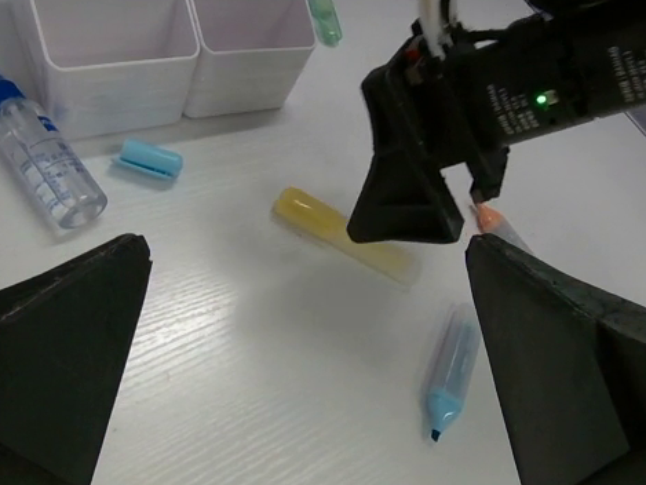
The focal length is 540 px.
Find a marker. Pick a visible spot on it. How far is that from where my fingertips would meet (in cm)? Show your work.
Where the fingertips would meet: at (306, 244), depth ≈ 14.9 cm
Marker: at (456, 357), depth ≈ 37.0 cm
Ahead = object depth − fingertip depth = 37.0 − 14.9 = 22.1 cm
Right of the fingertips ≈ 9.5 cm
Down from the fingertips ≈ 10.2 cm
Total distance = √(ahead² + right² + down²) = √(22.1² + 9.5² + 10.2²) = 26.1 cm
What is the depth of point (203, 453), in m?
0.285
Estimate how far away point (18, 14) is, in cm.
35.7
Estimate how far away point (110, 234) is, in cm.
33.5
